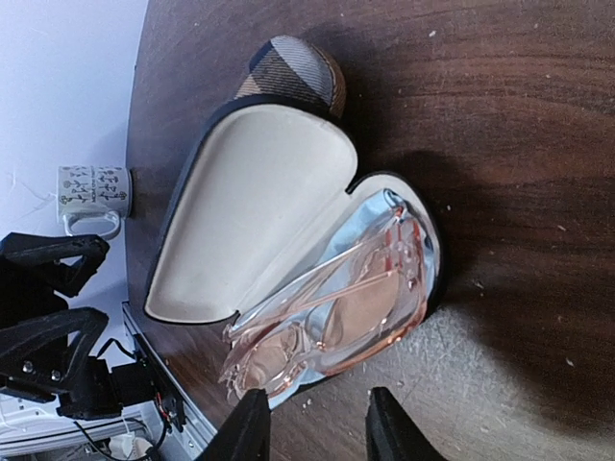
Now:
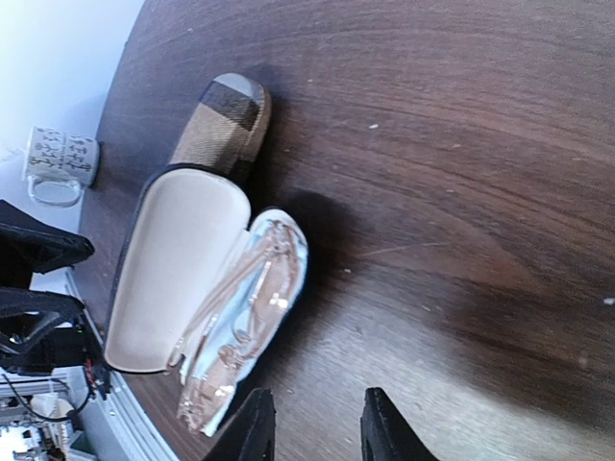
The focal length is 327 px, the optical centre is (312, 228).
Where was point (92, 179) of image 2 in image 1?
[130, 206]
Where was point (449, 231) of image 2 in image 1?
[562, 123]
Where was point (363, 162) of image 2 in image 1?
[433, 75]
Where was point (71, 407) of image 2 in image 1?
[150, 444]
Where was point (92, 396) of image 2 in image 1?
[169, 429]
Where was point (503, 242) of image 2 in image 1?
out of view
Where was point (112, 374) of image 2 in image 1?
[185, 402]
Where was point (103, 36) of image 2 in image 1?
[111, 67]
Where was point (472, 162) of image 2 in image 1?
[560, 39]
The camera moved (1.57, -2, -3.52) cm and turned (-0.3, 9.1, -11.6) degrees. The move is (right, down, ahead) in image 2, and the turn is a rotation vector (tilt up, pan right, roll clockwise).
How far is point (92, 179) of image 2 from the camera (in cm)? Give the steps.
Same point in image 1: (130, 206)
Lens distortion: too large to triangulate
Depth by eye: about 42.9 cm
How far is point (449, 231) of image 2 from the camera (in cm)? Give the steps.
Same point in image 1: (562, 123)
Lens distortion: too large to triangulate
Depth by eye: about 12.7 cm
